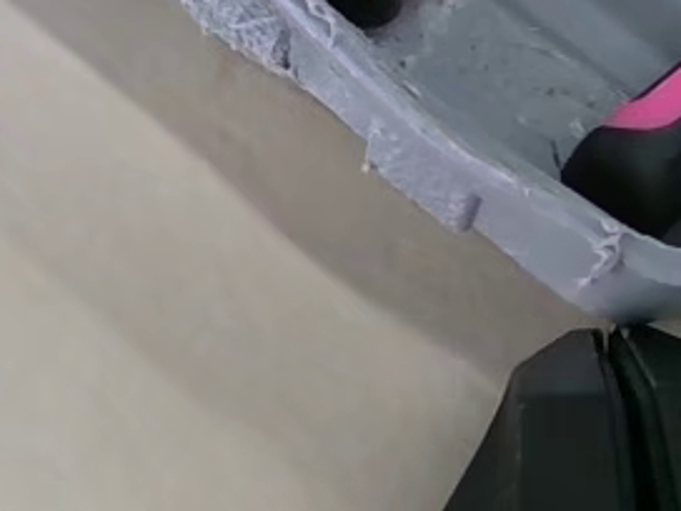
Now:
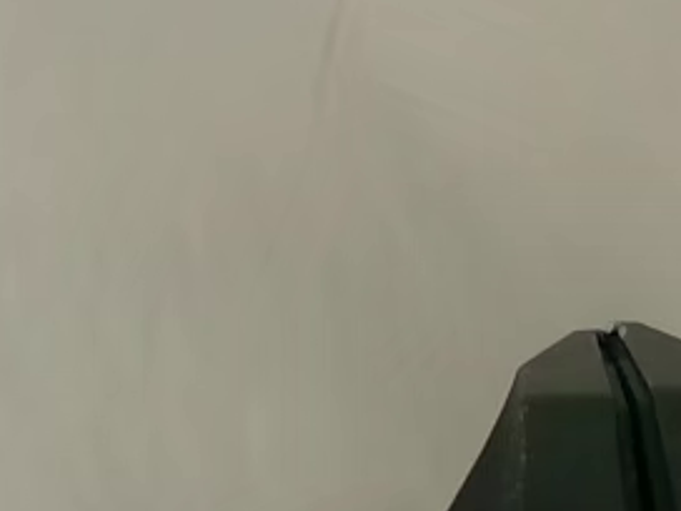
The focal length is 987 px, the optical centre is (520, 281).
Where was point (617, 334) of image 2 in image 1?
on the gripper
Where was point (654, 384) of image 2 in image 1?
on the gripper
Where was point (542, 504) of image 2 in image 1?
on the gripper
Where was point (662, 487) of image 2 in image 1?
on the gripper
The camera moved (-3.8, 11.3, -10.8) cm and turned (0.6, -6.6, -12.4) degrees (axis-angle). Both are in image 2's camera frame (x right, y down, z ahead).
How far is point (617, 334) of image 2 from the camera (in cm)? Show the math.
Same point in image 1: it moves with the camera, so can't triangulate
Estimated depth ~ 9.3 cm
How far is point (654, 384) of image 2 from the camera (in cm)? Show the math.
Same point in image 1: it moves with the camera, so can't triangulate
Estimated depth ~ 7.5 cm
